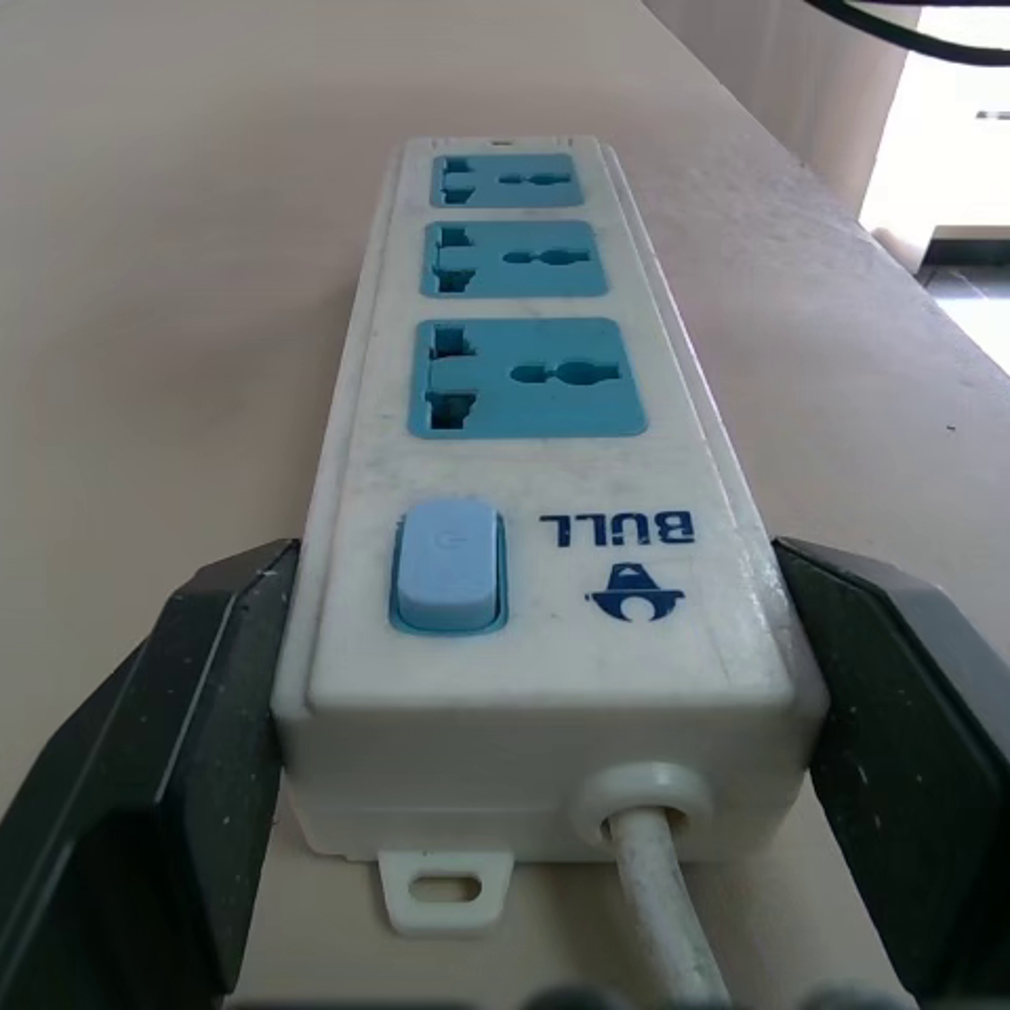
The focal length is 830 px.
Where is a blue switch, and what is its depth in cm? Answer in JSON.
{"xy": [447, 562], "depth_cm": 9.2}
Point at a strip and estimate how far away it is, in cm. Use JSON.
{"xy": [533, 527], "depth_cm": 10.1}
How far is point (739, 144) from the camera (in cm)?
30.4
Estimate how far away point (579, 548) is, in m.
0.098
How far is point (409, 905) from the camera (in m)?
0.095
